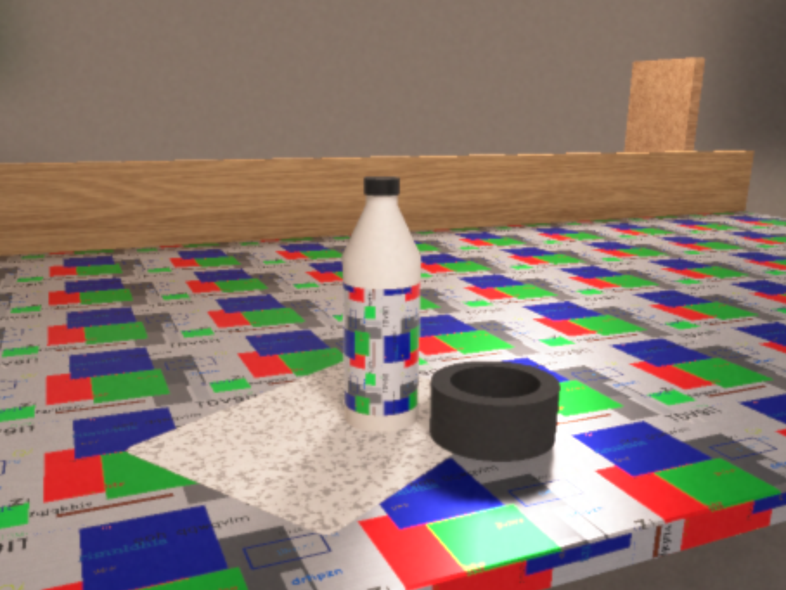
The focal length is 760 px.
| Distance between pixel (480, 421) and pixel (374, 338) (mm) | 112 millimetres |
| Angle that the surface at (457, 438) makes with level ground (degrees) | 90 deg |
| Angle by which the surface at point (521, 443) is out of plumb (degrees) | 0 deg |
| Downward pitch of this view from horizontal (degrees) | 14 deg |
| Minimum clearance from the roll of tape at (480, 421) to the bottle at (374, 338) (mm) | 15 millimetres |
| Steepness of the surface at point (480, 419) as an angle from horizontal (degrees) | 90 deg |
